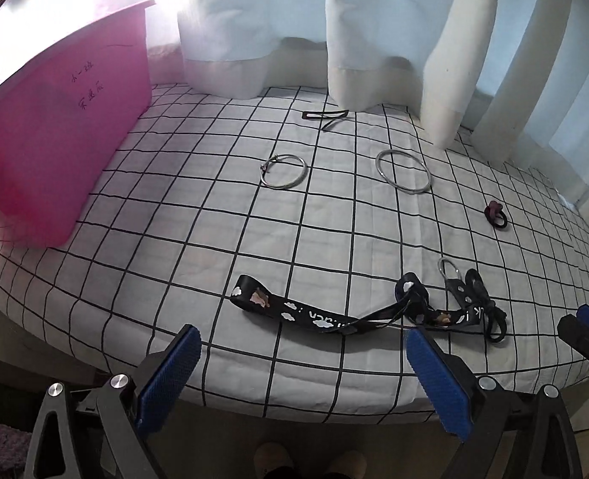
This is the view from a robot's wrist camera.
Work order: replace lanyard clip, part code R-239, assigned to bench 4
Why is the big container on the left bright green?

It isn't green; the container on the left is pink.

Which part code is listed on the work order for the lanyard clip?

R-239

I wonder if the surface at (276, 274) is further away from the camera than the surface at (232, 350). Return a boolean.

True

From where the camera stands, is the white grid sheet @ (219, 225) or the surface at (214, 453) closer? Answer in a sentence.

That's the white grid sheet @ (219, 225).

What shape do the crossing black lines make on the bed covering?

Squares, in a grid

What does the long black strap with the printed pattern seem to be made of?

It seems to be made of woven fabric, like a lanyard ribbon.

